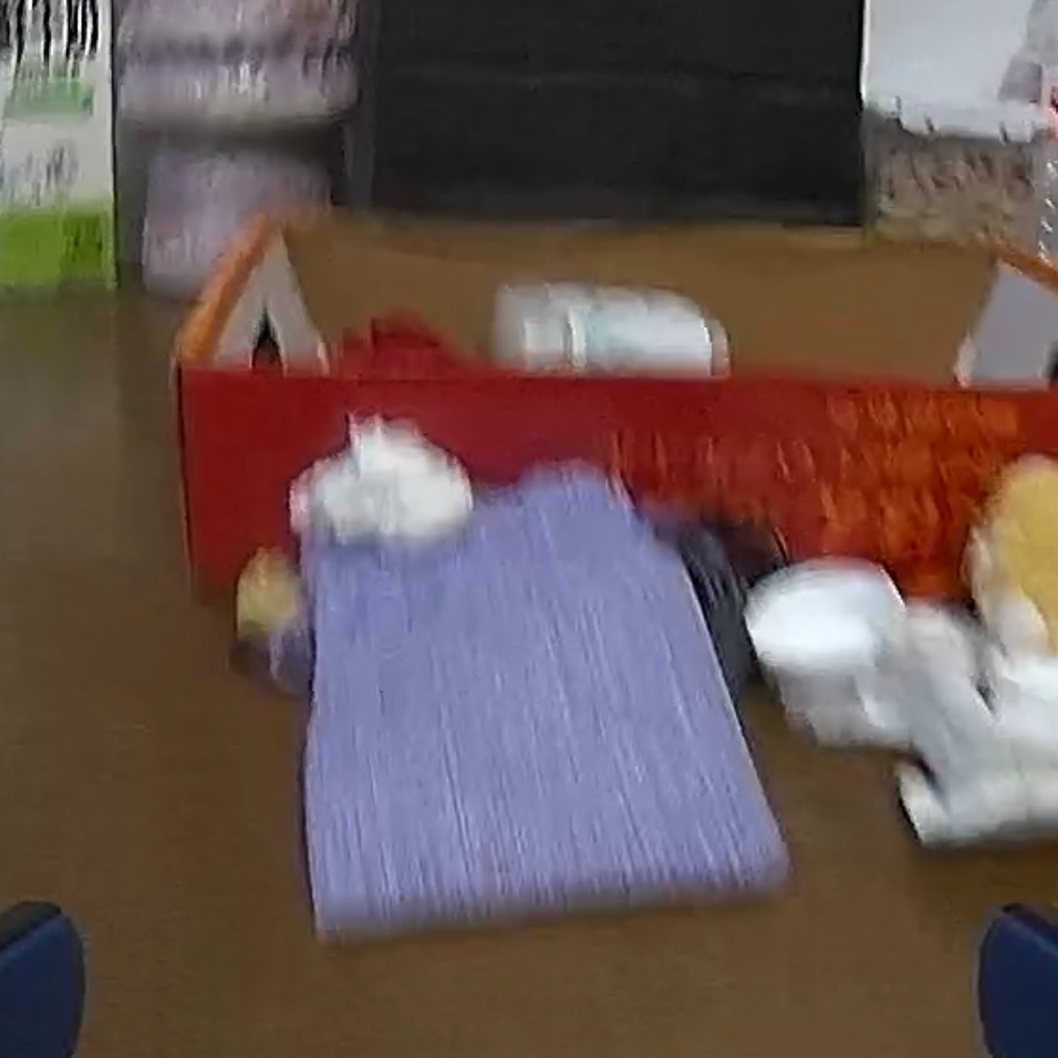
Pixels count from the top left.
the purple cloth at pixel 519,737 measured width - 3.8 inches
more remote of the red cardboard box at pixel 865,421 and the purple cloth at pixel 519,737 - The red cardboard box
